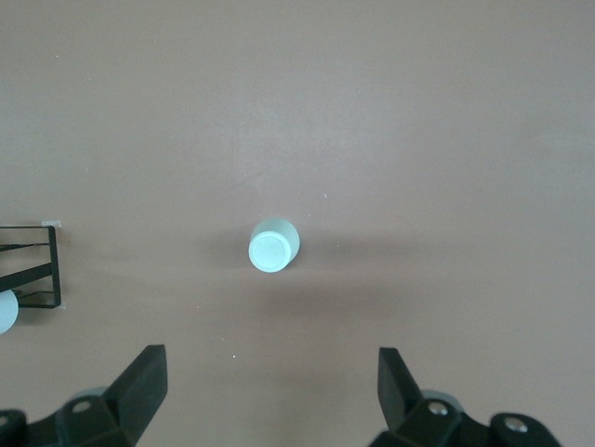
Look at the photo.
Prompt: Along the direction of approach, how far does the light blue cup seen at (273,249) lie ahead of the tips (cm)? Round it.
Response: Estimated 31 cm.

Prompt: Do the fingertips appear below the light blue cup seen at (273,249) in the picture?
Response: Yes.

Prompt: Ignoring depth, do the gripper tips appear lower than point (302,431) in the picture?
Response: No.

